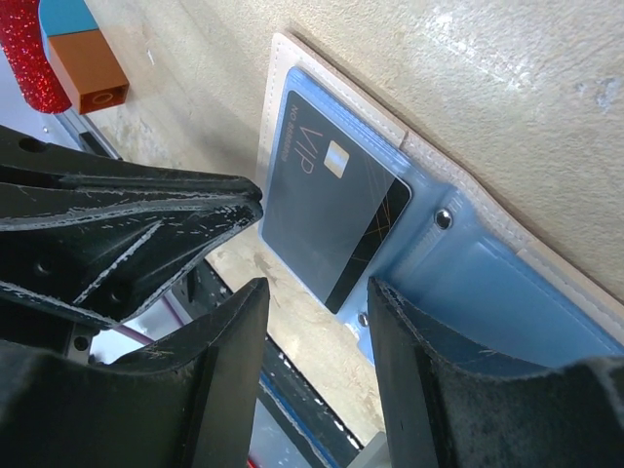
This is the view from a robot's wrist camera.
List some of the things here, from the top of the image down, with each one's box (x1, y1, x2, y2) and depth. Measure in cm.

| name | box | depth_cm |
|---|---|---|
| red glitter object | [0, 0, 71, 113] | 28.6 |
| brown box | [48, 30, 129, 114] | 23.8 |
| blue wallet | [260, 67, 624, 367] | 13.2 |
| black card | [261, 91, 410, 313] | 13.8 |

